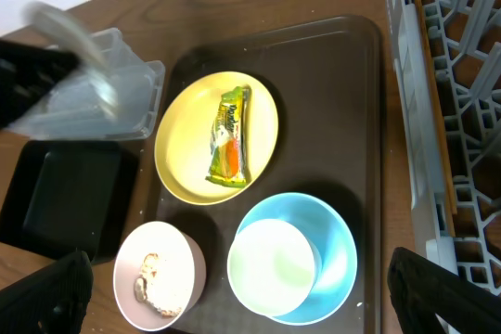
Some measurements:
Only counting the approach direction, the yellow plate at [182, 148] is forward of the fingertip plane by 0.331m.
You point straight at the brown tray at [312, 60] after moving 0.097m right and 0.034m up.
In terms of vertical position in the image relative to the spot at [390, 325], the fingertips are further up.
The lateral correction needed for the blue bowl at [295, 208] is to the right.
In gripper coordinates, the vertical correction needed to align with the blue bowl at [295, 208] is 0.101m down.
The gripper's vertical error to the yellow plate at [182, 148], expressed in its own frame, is 0.086m down.
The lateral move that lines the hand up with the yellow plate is 0.076m left.
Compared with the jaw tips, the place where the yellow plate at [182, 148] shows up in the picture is higher.
